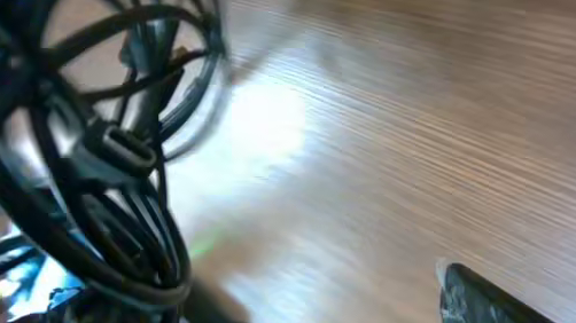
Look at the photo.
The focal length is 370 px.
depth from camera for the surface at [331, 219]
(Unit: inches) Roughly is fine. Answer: 8 in.
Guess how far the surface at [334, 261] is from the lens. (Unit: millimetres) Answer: 226 mm.
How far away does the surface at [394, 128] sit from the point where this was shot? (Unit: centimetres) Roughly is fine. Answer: 16 cm.
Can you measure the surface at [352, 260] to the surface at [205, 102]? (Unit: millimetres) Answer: 139 mm.
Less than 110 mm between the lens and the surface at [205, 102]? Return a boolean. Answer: False
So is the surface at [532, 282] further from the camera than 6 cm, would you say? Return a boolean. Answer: True
